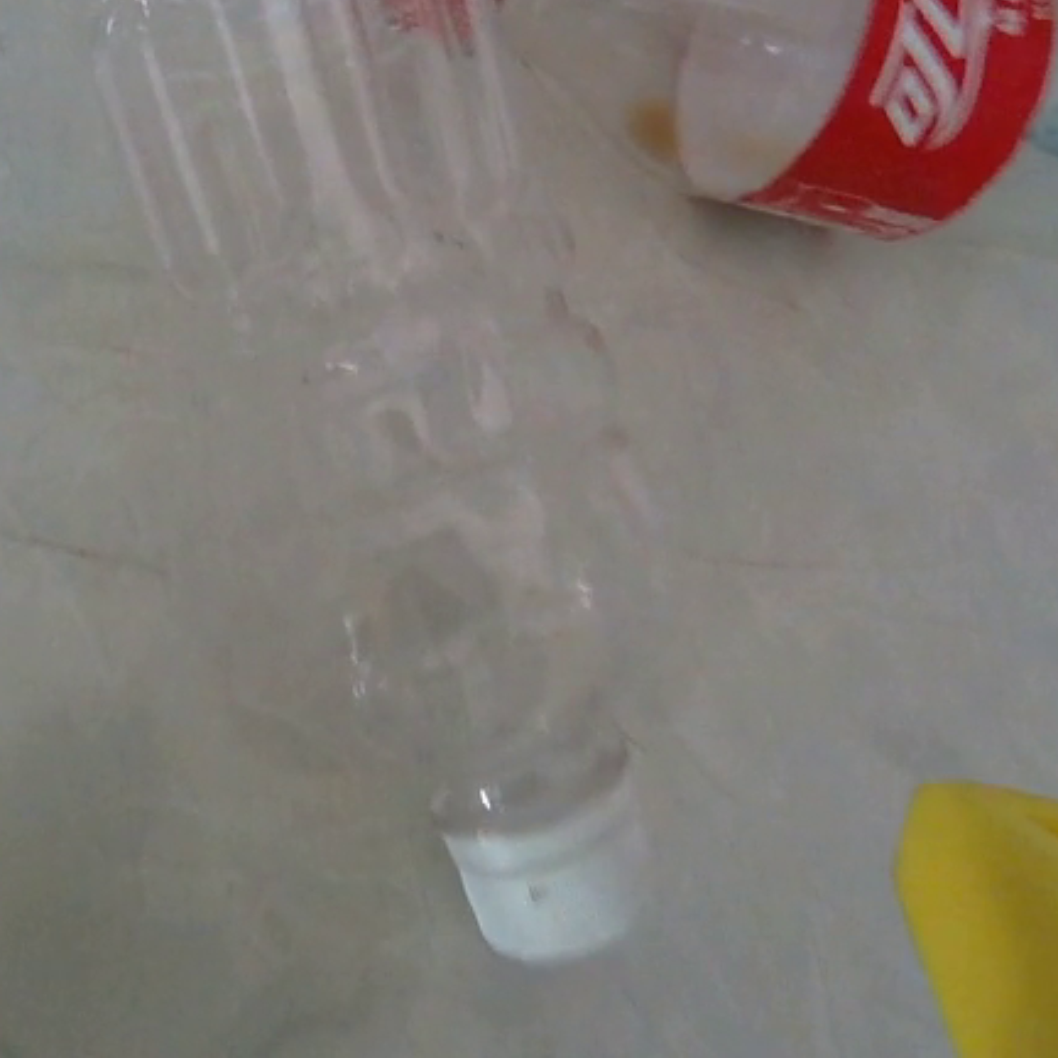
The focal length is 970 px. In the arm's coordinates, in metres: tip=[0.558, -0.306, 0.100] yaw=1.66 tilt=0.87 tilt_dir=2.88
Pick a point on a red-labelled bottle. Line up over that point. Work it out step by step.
Red-labelled bottle: at (875, 67)
Going straight down, the gripper lands at: (260, 830)
Offset right in the image ~ 0.093 m
Offset up in the image ~ 0.130 m
Image right, in the arm's axes = (cos(yaw), sin(yaw)) = (cos(1.66), sin(1.66)) = (-0.089, 0.996)
Image up, in the arm's axes = (-sin(yaw), cos(yaw)) = (-0.996, -0.089)
Move = offset right * image right + offset up * image up = 0.093 * (-0.089, 0.996) + 0.130 * (-0.996, -0.089) = (-0.138, 0.081) m
Target = tip + move = (0.558, -0.306) + (-0.138, 0.081) = (0.420, -0.225) m
Length of the move = sqrt((-0.138)**2 + 0.081**2) = 0.160 m
Lined up before moving (within 0.02 m)? 0.160 >= 0.02, so no
